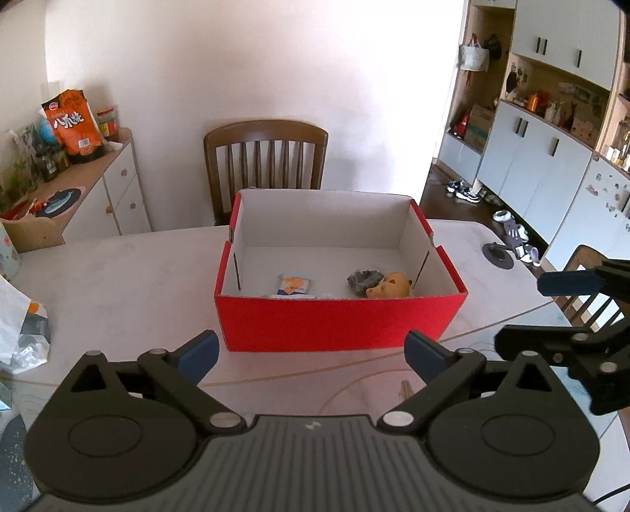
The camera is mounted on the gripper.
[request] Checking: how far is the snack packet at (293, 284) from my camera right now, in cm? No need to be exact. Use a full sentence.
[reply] From the lens, the snack packet at (293, 284) is about 42 centimeters away.
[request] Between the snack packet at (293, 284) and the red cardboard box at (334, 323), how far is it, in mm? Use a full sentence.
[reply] distance from the red cardboard box at (334, 323) to the snack packet at (293, 284) is roughly 123 millimeters
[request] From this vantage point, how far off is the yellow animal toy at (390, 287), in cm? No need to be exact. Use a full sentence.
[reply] Measured from the camera, the yellow animal toy at (390, 287) is 38 centimeters away.
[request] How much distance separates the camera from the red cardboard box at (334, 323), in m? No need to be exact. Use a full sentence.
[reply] In this image, the depth of the red cardboard box at (334, 323) is roughly 0.31 meters.
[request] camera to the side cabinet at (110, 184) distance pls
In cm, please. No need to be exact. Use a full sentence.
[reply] Relative to the camera, the side cabinet at (110, 184) sits at a depth of 72 centimeters.
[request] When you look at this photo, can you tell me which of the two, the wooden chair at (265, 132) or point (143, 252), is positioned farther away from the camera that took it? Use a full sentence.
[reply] Between the wooden chair at (265, 132) and point (143, 252), the object deeper in the scene is the wooden chair at (265, 132).
